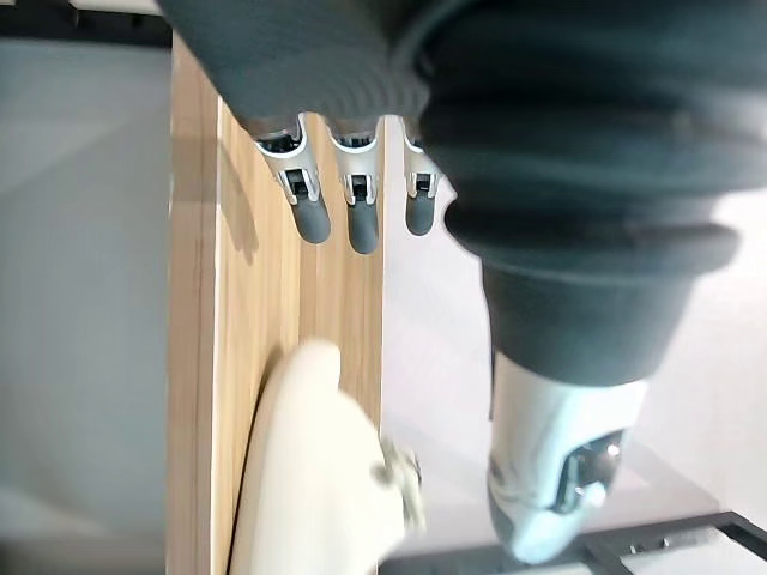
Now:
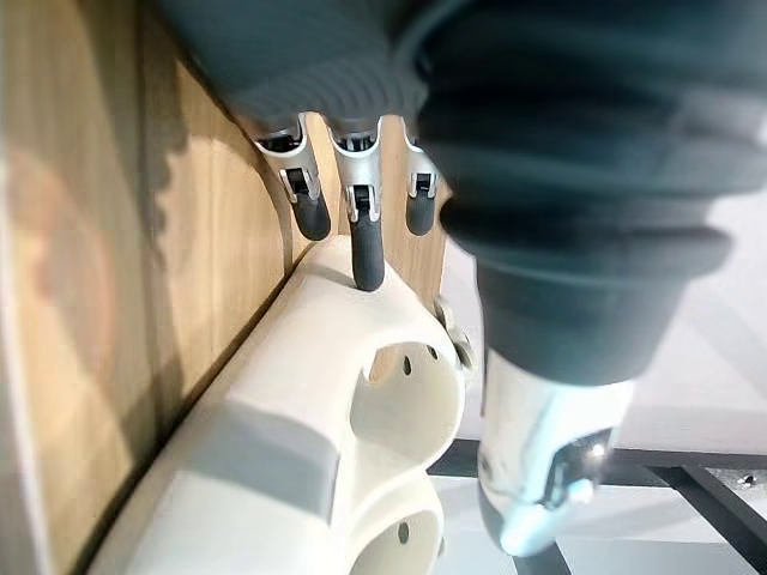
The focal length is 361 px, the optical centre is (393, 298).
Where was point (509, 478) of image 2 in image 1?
on the gripper
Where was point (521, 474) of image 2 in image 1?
on the gripper
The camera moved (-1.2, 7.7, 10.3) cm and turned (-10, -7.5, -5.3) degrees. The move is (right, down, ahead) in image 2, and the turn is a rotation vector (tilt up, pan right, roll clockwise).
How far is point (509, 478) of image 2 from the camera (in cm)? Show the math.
In image 1: it moves with the camera, so can't triangulate
Depth: about 7.2 cm
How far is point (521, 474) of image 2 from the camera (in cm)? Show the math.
In image 1: it moves with the camera, so can't triangulate
Depth: about 6.7 cm
